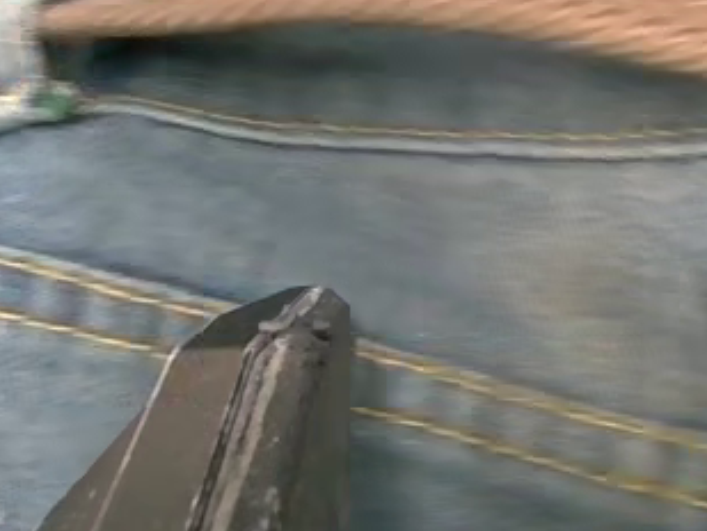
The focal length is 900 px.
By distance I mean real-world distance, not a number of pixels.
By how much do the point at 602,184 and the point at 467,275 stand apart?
0.065 feet

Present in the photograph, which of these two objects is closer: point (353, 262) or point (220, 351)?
point (220, 351)

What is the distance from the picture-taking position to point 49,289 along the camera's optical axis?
11.9cm

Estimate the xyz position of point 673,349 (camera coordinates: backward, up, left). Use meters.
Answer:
(-0.100, -0.010, -0.037)

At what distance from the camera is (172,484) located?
6.7 cm

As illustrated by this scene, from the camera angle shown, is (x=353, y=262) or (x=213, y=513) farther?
(x=353, y=262)

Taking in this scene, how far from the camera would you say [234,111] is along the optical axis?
126mm

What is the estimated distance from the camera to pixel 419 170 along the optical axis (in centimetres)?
11.3

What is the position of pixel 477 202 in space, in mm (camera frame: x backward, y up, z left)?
(-110, 8, -15)

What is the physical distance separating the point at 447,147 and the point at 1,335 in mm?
59

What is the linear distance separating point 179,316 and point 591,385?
51 mm

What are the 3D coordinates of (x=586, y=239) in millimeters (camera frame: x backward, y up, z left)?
(-105, 3, -28)

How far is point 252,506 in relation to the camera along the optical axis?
0.065 meters

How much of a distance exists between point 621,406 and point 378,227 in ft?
0.121

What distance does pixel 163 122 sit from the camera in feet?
0.413

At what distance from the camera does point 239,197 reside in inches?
4.73

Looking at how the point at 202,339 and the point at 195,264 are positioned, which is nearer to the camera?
the point at 202,339

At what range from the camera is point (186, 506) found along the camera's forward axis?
0.065 metres

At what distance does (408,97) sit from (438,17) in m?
0.013

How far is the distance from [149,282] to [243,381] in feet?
0.150

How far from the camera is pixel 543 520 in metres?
0.098
